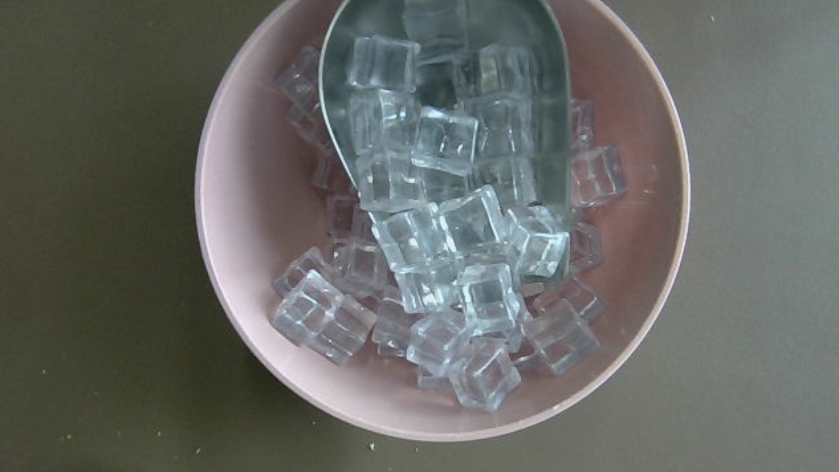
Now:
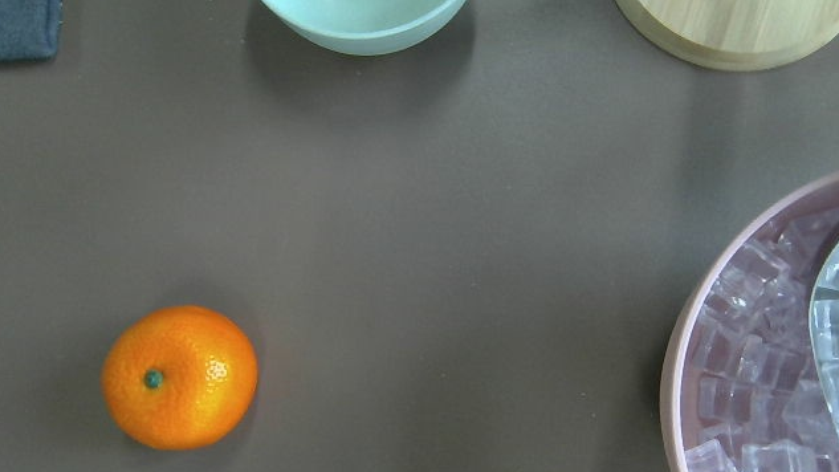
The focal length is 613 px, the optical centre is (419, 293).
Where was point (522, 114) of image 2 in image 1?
out of view
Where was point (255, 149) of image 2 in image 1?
out of view
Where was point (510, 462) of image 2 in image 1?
[171, 293]
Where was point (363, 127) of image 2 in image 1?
out of view
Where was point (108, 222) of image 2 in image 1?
out of view
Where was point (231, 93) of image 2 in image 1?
out of view
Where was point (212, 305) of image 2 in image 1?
out of view
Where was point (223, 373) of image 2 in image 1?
out of view
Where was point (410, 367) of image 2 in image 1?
[67, 212]
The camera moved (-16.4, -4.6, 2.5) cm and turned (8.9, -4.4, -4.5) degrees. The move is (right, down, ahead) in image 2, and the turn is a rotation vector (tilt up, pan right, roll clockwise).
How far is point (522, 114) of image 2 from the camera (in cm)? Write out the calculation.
Match in image 1: out of view, so can't triangulate
Estimated depth ≈ 35.1 cm
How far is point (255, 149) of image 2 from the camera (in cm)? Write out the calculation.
Match in image 1: out of view, so can't triangulate
Estimated depth ≈ 35.9 cm
